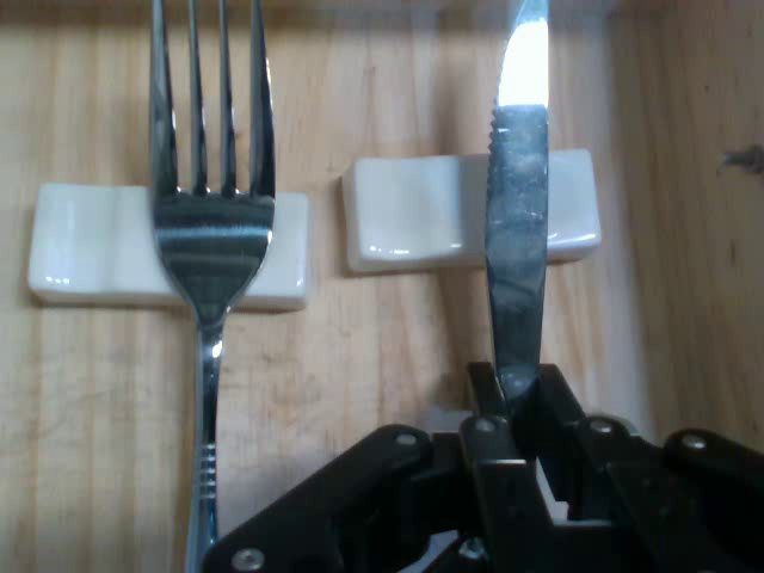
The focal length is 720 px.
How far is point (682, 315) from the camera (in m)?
0.23
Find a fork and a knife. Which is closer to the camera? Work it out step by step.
Fork: pixel (210, 238), depth ≈ 20.7 cm
Knife: pixel (516, 238), depth ≈ 18.4 cm
Depths: 18.4 < 20.7
Closer to the camera: knife
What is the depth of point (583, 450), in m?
0.13
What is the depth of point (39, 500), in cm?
20.6
